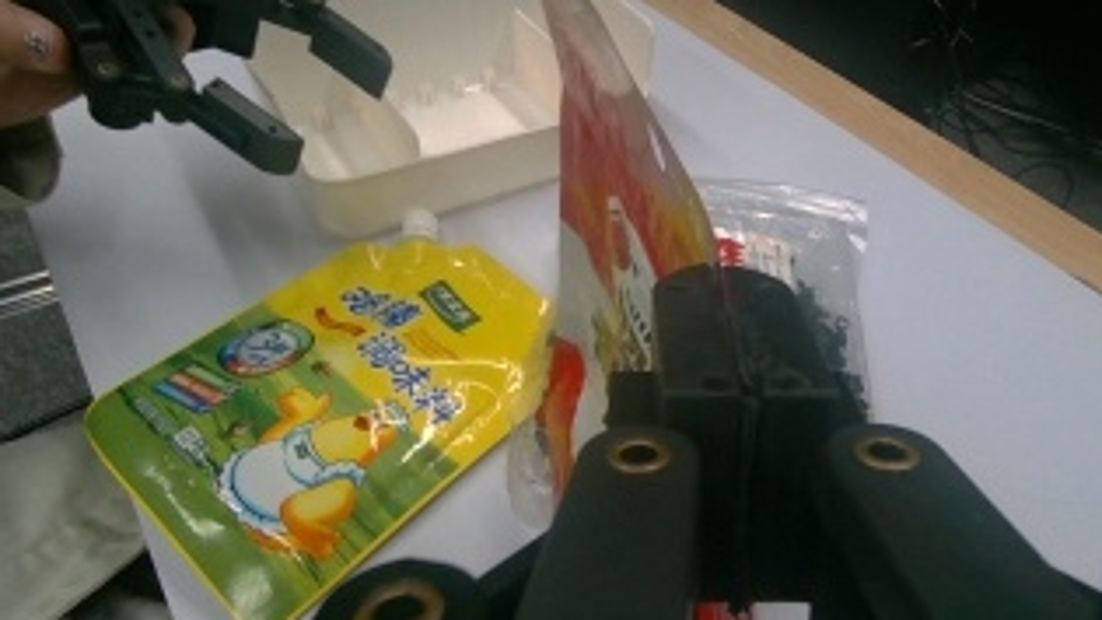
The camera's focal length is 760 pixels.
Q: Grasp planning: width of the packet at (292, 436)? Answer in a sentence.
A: It measures about 7.9 inches.
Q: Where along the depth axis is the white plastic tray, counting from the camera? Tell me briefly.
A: About 18.5 inches from the camera.
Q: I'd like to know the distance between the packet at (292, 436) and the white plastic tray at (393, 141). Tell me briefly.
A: Estimated: 8.1 inches.
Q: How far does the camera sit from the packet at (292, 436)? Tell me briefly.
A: Looks like 13.0 inches.
